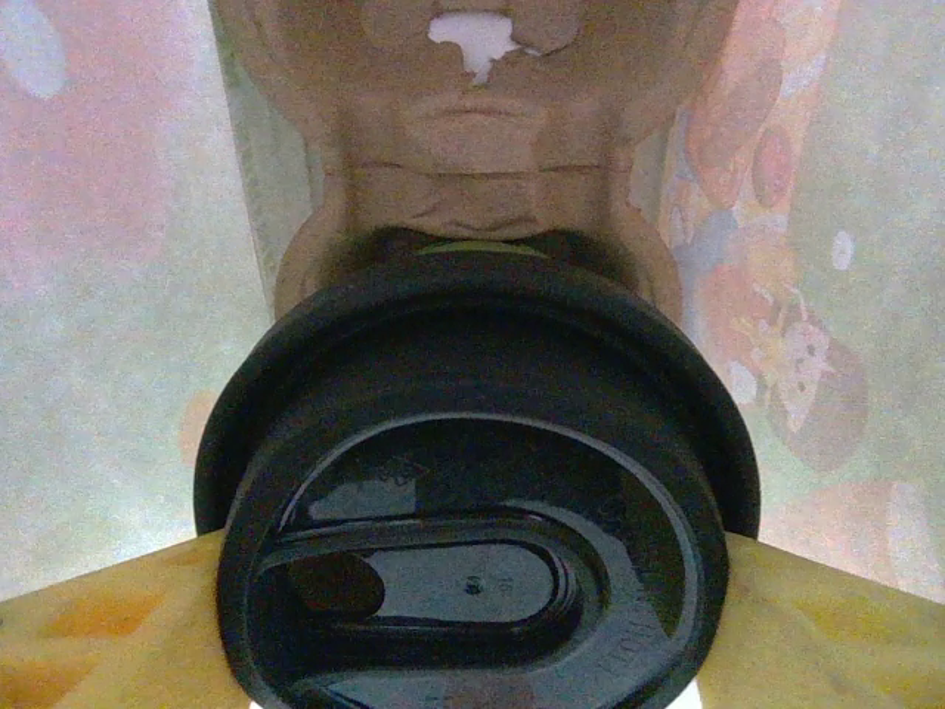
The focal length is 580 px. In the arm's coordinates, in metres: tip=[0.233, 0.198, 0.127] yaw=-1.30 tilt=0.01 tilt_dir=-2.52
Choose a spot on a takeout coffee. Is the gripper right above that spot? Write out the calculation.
Takeout coffee: at (473, 502)
Going straight down, the gripper lands at: (478, 562)
Error right in the picture ~ -0.001 m
Error up in the picture ~ 0.022 m
Picture right, in the arm's axes = (cos(yaw), sin(yaw)) = (cos(-1.30), sin(-1.30)) = (0.267, -0.964)
Picture up, in the arm's axes = (-sin(yaw), cos(yaw)) = (0.964, 0.267)
Move = error right * picture right + error up * picture up = -0.001 * (0.267, -0.964) + 0.022 * (0.964, 0.267) = (0.021, 0.007) m
New position = tip + move = (0.233, 0.198) + (0.021, 0.007) = (0.254, 0.205) m
Length of the move = sqrt(0.021**2 + 0.007**2) = 0.022 m
Lined up (within 0.02 m)? 0.022 >= 0.02, so no
